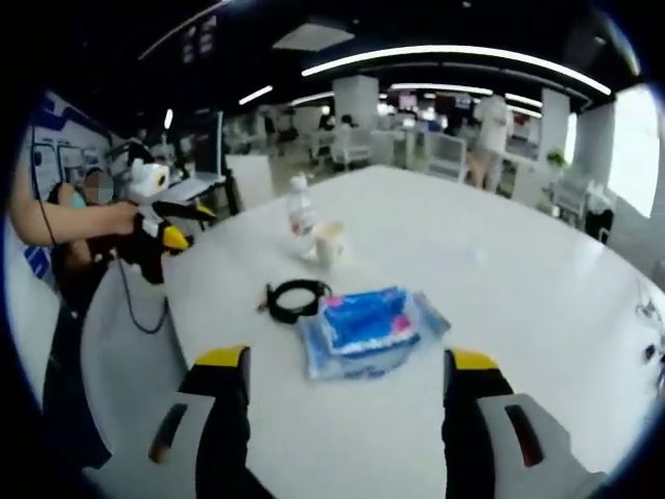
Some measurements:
### How far away from the viewer does the surface at (471, 228) sit?
0.568 m

### Work out how far the blue packet near (364, 327) is from the surface at (394, 109).
3.795 m

### how far away is the surface at (471, 228) from the surface at (203, 317)
0.712 m

### Please tell me the depth of the blue packet near (364, 327) as seen from the camera.
0.304 m

